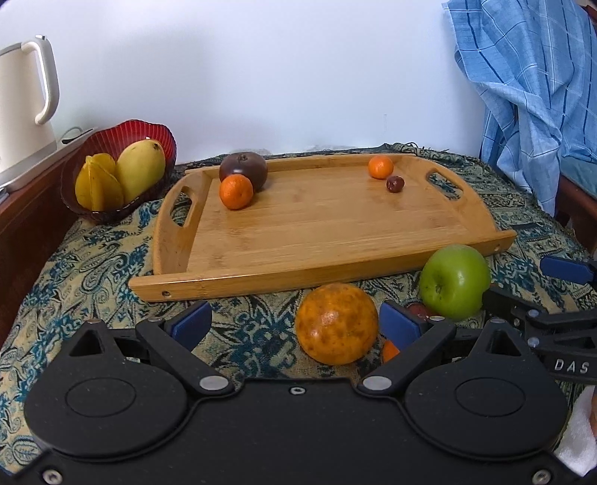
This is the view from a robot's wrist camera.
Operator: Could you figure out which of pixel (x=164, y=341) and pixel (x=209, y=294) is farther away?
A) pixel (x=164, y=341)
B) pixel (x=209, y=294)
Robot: B
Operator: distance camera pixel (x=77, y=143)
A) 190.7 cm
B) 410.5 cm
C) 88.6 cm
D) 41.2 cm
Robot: D
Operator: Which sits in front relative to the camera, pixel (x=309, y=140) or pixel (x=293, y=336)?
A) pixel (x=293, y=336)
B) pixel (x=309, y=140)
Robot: A
